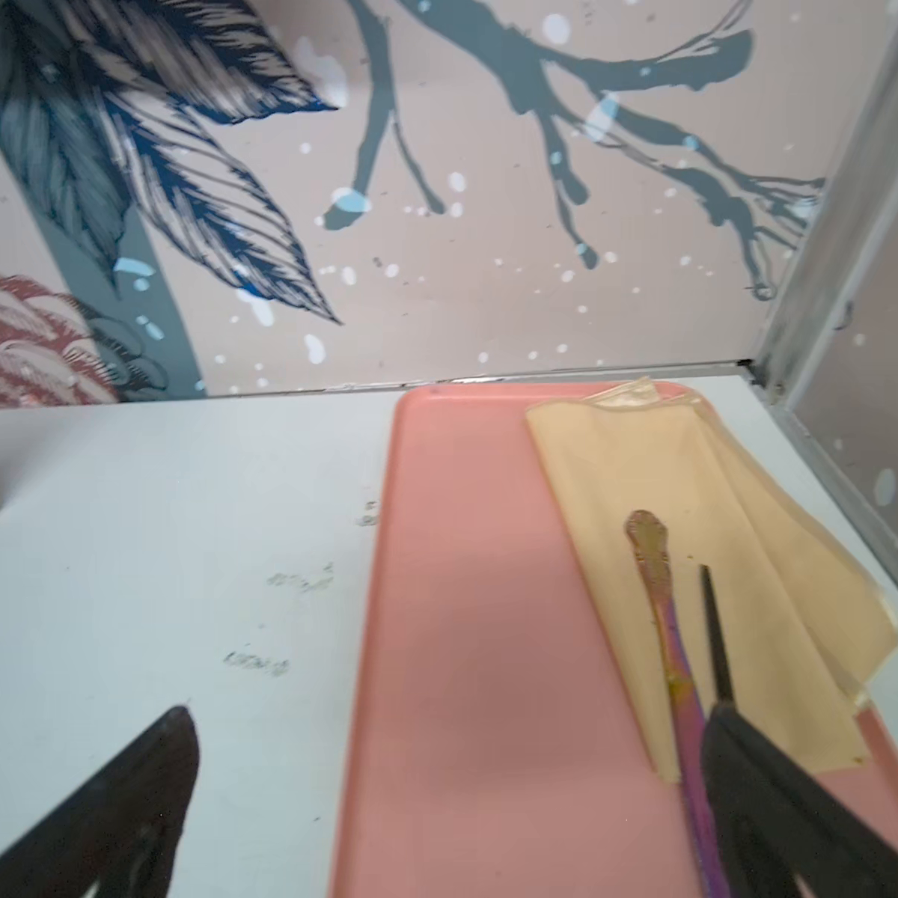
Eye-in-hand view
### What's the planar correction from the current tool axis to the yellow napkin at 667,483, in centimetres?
Aligning the claw with the yellow napkin at 667,483 in the gripper's own frame takes 16 cm to the right and 10 cm down.

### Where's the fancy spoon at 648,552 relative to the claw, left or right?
Right, I think.

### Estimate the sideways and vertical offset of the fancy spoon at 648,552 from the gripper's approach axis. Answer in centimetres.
The in-plane displacement from the gripper axis to the fancy spoon at 648,552 amounts to 13 cm to the right and 12 cm down.

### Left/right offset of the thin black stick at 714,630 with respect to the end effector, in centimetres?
For the thin black stick at 714,630: 15 cm to the right.

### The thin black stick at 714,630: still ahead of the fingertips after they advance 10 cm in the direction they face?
yep

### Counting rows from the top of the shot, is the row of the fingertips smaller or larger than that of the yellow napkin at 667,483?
The row number is larger for the fingertips.

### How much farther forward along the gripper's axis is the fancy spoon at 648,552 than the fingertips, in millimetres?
Around 206 mm forward.

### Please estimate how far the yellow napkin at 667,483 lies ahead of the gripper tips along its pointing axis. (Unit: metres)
0.26 m ahead.

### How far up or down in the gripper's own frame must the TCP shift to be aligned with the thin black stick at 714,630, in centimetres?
The gripper's vertical error to the thin black stick at 714,630, expressed in its own frame, is 13 cm down.

